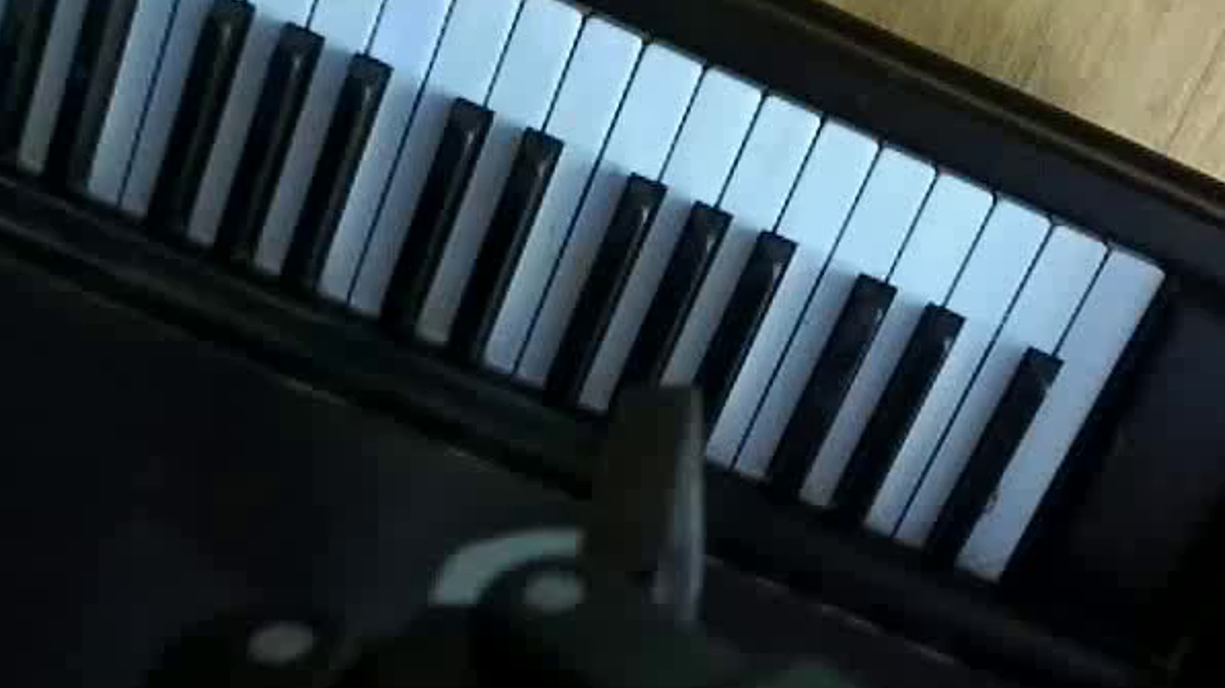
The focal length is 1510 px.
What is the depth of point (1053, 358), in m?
0.574
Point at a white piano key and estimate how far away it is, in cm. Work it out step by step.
Position in the image: (1129, 278)
Endpoints: (970, 571), (1140, 259)
Size in the image = sqrt((1140 - 970)^2 + (571 - 259)^2) = 355 px
True size ≈ 14.3 cm
Depth = focal length * true size / size in the image = 1510 * 14.3 / 355 = 60.8 cm
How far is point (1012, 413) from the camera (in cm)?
58.3
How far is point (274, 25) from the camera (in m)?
0.558
